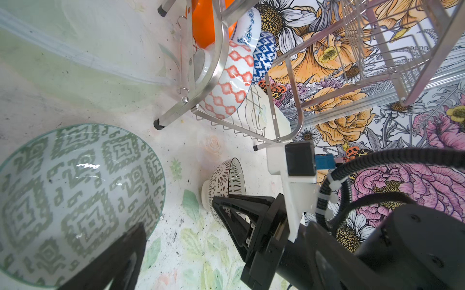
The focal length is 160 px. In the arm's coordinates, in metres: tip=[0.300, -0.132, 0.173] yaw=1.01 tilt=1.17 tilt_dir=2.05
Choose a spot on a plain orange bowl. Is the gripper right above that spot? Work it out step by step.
Plain orange bowl: at (202, 13)
Spot straight below the gripper: (116, 229)
Offset right in the picture ≈ 0.011 m
Offset up in the picture ≈ 0.285 m
Picture right, in the arm's axes = (cos(yaw), sin(yaw)) = (cos(1.01), sin(1.01)) = (0.532, 0.847)
Picture up, in the arm's axes = (-sin(yaw), cos(yaw)) = (-0.847, 0.532)
Move = offset right · picture right + offset up · picture up = 0.011 · (0.532, 0.847) + 0.285 · (-0.847, 0.532) = (-0.236, 0.161) m
Goal = tip + move = (0.300, -0.132) + (-0.236, 0.161) = (0.064, 0.029) m
Distance to move = √((-0.236)² + 0.161²) = 0.286 m
Lined up (within 0.02 m)? 0.286 ≥ 0.02, so no
